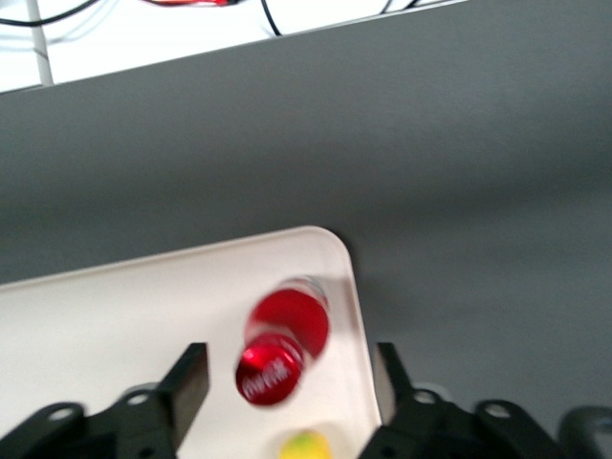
* **the tray at [96, 316] depth estimate (cm):** 32.2
* **the bottle camera range (cm):** 18.3
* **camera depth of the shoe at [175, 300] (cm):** Not in frame.
* **estimated 3D distance, pixel [110, 331] to pixel [214, 306] (cm):** 9.4
